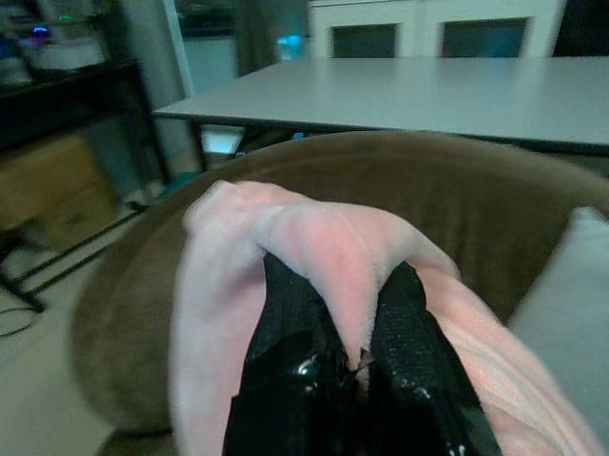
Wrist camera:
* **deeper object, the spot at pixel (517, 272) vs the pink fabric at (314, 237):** spot at pixel (517, 272)
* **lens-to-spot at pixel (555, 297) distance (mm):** 396
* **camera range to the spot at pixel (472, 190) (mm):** 532
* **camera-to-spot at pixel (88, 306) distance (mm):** 561
